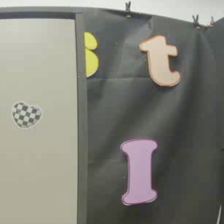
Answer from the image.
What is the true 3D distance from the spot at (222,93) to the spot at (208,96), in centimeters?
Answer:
The distance is about 7.6 centimeters.
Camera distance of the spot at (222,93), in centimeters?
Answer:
Estimated at 102.7 centimeters.
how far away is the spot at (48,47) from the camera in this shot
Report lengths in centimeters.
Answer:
Approximately 39.9 centimeters.
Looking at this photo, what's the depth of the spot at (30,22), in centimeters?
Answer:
It's roughly 39.7 centimeters from the lens.
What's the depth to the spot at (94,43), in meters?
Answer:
Around 1.129 meters.
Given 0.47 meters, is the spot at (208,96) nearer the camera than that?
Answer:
no
